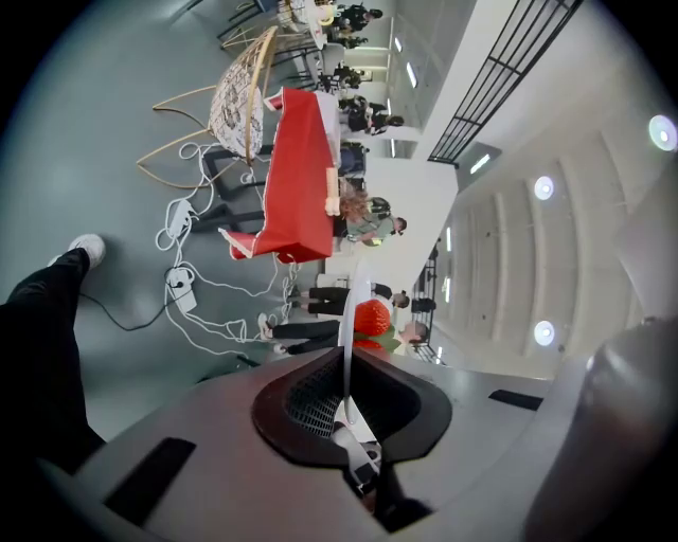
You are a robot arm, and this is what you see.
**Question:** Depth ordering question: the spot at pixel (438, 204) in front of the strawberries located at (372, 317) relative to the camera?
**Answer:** no

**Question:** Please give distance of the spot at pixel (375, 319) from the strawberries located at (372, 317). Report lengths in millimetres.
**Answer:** 3

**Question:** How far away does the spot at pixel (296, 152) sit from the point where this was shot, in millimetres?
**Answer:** 472

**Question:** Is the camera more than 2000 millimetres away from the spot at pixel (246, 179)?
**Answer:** no

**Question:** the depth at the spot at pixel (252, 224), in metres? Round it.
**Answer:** 1.12

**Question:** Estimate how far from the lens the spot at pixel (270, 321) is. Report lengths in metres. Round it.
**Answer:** 1.52

